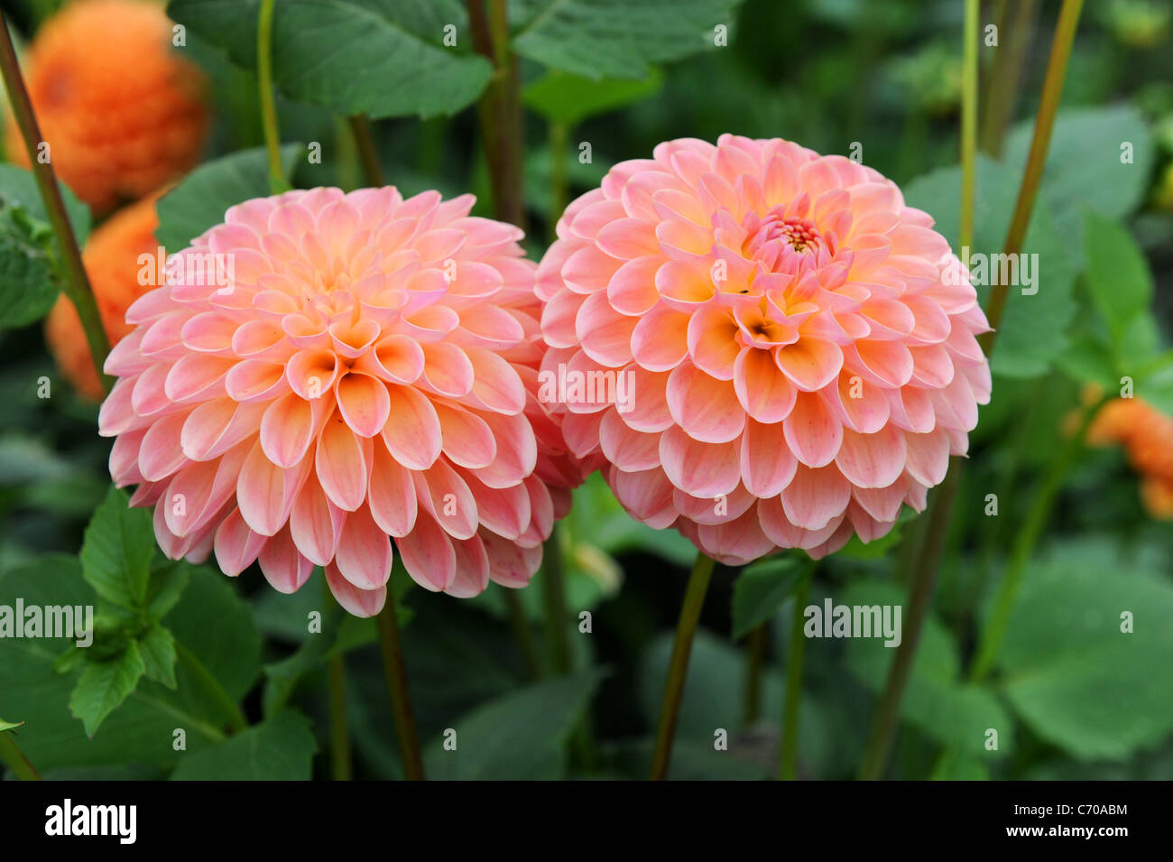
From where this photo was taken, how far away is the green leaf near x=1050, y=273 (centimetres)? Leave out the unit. 43.0
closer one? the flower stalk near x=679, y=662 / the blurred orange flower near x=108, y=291 flower stalk
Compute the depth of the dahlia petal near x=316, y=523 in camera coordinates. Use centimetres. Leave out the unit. 32.5
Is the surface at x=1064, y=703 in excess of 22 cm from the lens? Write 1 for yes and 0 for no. 1
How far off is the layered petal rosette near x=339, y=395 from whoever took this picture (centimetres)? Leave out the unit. 33.0
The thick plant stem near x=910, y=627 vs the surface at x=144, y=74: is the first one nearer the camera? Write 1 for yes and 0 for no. 1
